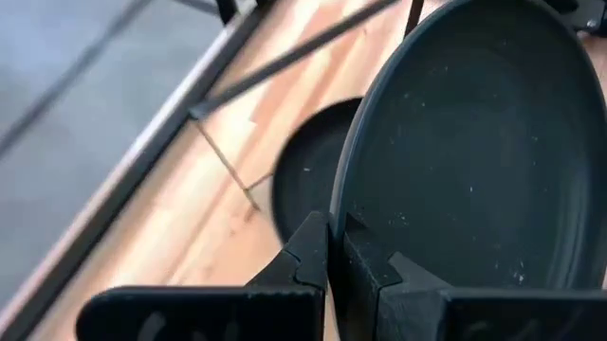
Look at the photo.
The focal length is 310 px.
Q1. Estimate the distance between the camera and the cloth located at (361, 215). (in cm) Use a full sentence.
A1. I can't find the cloth in this picture.

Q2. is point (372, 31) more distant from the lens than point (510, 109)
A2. Yes

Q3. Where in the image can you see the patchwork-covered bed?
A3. I can't see the patchwork-covered bed here.

